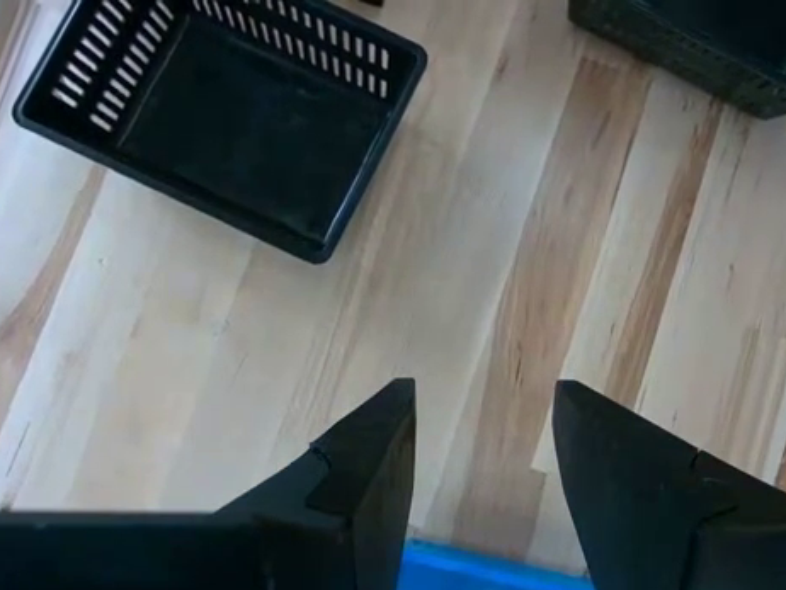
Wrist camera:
Along the approach vector, what's the offset from the TCP to the black basket located at (230, 99)? Answer in millimetres.
Answer:
about 228 mm
What horizontal-and-vertical displacement aligns the gripper with the black basket located at (230, 99)? Answer in millimetres.
Answer:
left 130 mm, up 62 mm
